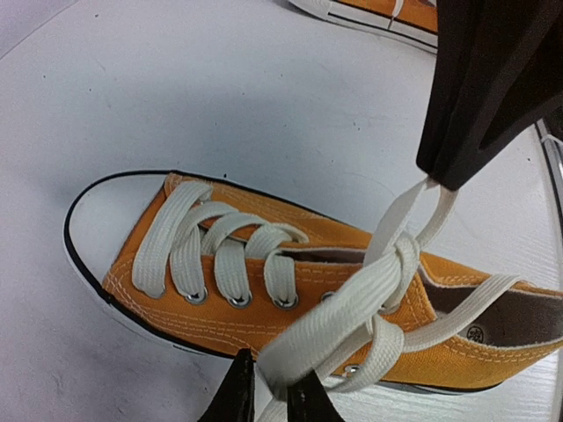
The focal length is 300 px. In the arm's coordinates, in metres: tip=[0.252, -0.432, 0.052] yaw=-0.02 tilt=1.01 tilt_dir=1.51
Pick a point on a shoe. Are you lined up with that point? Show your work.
Shoe: pixel (209, 265)
Spot straight below the gripper: (275, 357)
Offset right in the image ≈ -0.024 m
Offset up in the image ≈ 0.032 m
Image right, in the arm's axes = (cos(yaw), sin(yaw)) = (cos(-0.02), sin(-0.02)) = (1.000, -0.020)
Image up, in the arm's axes = (-sin(yaw), cos(yaw)) = (0.020, 1.000)
Move = offset right × image right + offset up × image up = -0.024 × (1.000, -0.020) + 0.032 × (0.020, 1.000) = (-0.023, 0.032) m
Target = tip + move = (0.252, -0.432) + (-0.023, 0.032) = (0.229, -0.400) m
Distance to move = √((-0.023)² + 0.032²) = 0.039 m
Lined up (within 0.02 m)? 0.039 ≥ 0.02, so no
